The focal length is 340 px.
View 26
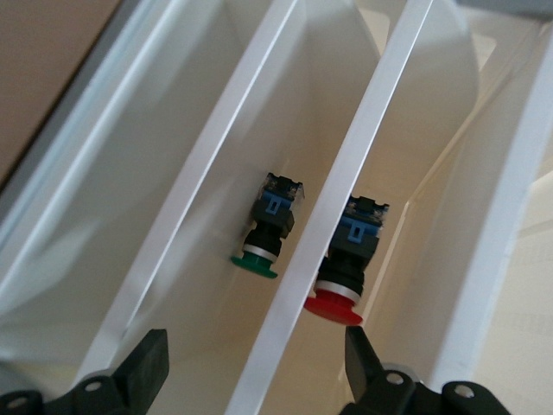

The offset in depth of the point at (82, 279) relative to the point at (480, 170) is 0.03 m.
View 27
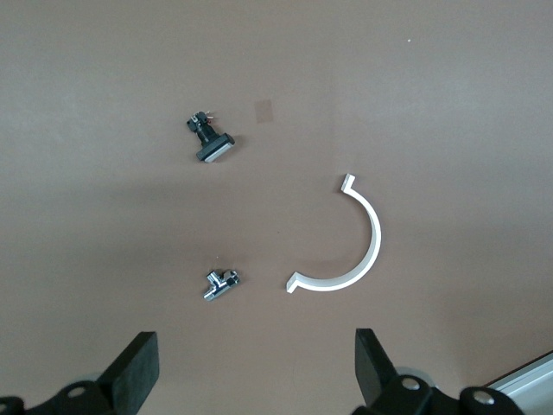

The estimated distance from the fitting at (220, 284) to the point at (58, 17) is 0.42 m.
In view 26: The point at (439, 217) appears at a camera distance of 0.23 m.
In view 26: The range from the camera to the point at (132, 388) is 0.12 m.
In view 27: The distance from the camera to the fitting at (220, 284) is 0.50 m.
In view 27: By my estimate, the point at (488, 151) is 0.47 m from the camera.
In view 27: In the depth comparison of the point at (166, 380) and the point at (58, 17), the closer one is the point at (58, 17).
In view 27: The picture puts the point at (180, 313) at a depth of 0.53 m.
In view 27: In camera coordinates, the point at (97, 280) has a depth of 0.52 m.
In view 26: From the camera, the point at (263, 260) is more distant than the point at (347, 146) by 0.13 m.
